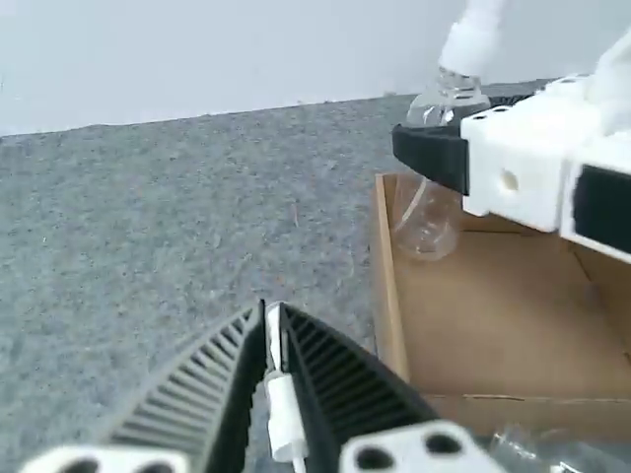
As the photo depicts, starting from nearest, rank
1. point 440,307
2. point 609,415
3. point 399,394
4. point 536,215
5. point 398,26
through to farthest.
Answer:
1. point 399,394
2. point 536,215
3. point 609,415
4. point 440,307
5. point 398,26

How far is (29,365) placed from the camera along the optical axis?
282mm

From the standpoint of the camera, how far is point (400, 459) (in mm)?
71

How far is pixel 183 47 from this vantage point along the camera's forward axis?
482 millimetres

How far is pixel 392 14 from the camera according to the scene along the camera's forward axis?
49.2 centimetres

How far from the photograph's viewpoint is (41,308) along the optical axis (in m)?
0.314

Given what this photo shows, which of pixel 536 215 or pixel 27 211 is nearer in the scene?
pixel 536 215

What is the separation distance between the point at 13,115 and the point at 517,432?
565mm

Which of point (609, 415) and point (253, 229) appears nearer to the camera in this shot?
point (609, 415)

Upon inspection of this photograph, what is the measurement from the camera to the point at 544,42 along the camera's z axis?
53.7cm

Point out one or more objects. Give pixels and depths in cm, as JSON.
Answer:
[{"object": "cardboard box", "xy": [386, 266], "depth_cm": 24.7}]

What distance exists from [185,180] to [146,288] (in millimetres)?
130

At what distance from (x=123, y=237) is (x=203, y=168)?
0.349 ft

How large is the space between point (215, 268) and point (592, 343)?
262 mm

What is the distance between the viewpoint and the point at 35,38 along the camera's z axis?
1.468 feet

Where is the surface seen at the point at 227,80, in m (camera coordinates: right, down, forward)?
(-0.101, -0.185, 0.514)

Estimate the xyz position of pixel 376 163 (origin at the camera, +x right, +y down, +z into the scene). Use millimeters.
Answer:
(60, -76, 437)

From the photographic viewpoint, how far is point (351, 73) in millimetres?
534
